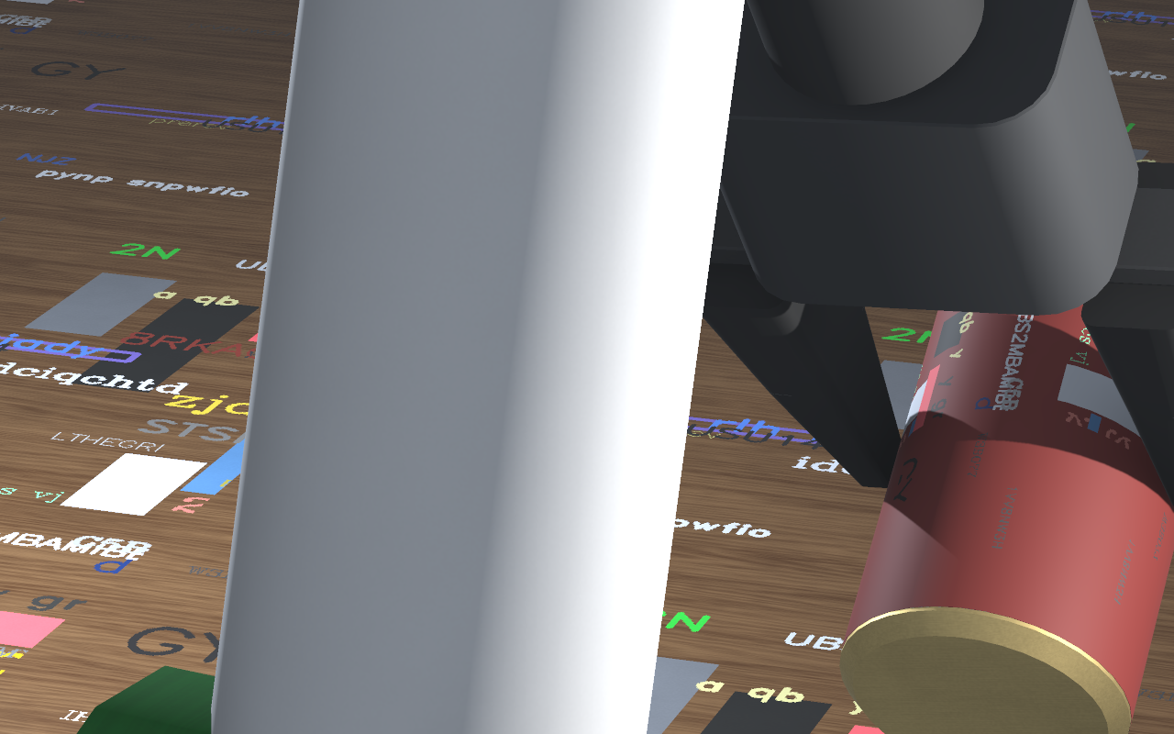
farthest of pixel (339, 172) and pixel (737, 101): pixel (737, 101)
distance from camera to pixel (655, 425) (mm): 906
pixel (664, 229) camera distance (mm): 900
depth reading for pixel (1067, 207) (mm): 1053
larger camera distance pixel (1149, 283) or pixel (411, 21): pixel (1149, 283)
